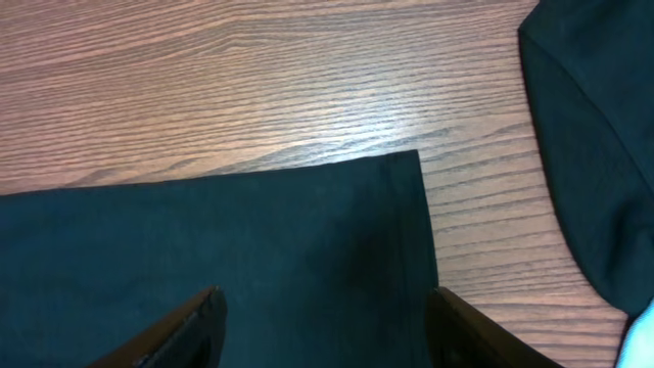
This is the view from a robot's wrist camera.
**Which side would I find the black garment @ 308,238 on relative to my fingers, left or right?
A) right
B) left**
B

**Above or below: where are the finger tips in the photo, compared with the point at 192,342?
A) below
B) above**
B

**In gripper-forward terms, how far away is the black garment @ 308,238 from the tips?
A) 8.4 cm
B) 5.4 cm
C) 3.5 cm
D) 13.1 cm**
D

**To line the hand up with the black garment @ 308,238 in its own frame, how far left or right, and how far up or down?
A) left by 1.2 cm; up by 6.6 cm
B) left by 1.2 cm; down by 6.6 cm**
B

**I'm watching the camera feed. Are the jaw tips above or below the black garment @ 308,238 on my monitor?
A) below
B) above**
A

